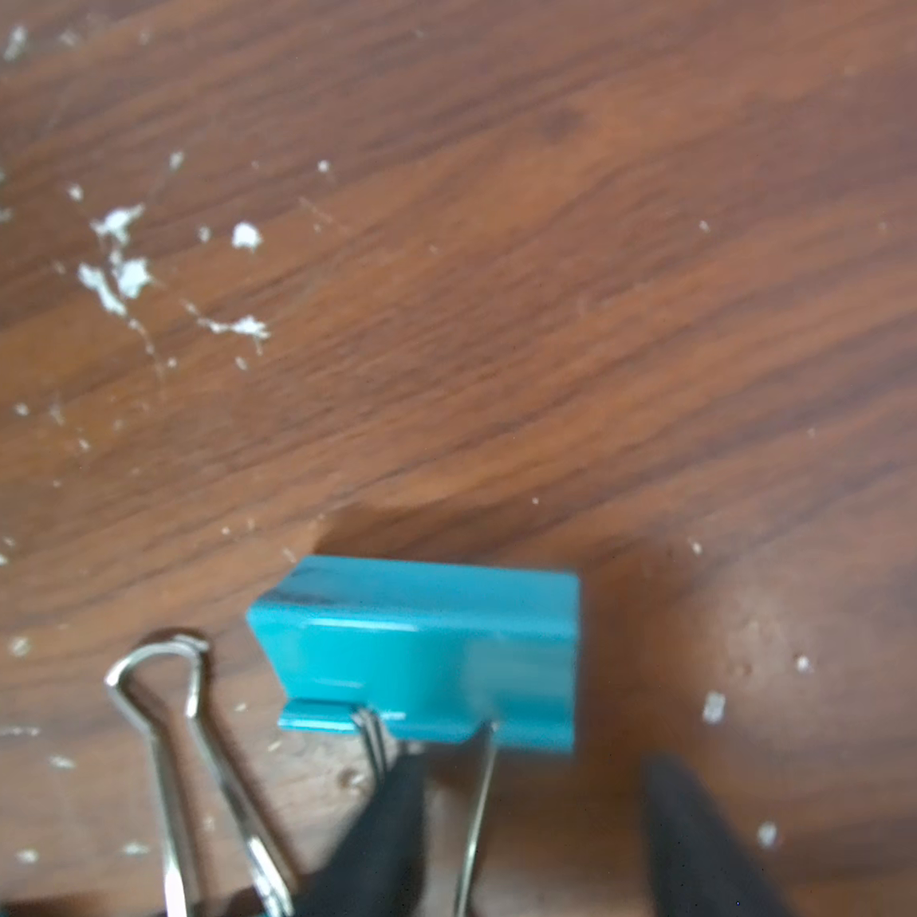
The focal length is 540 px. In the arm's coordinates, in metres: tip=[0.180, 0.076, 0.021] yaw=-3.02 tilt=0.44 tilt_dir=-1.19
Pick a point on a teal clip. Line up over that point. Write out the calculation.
Teal clip: pixel (427, 655)
Spot straight below the gripper: (530, 770)
Gap right in the picture ≈ -0.016 m
Gap up in the picture ≈ 0.024 m
Picture right, in the arm's axes = (cos(yaw), sin(yaw)) = (cos(-3.02), sin(-3.02)) = (-0.993, -0.121)
Picture up, in the arm's axes = (-sin(yaw), cos(yaw)) = (0.121, -0.993)
Move = gap right · picture right + gap up · picture up = -0.016 · (-0.993, -0.121) + 0.024 · (0.121, -0.993) = (0.019, -0.022) m
Target = tip + move = (0.180, 0.076) + (0.019, -0.022) = (0.199, 0.054) m
Length of the move = √(0.019² + (-0.022)²) = 0.029 m
Lined up already (within 0.02 m)? 0.029 ≥ 0.02, so no
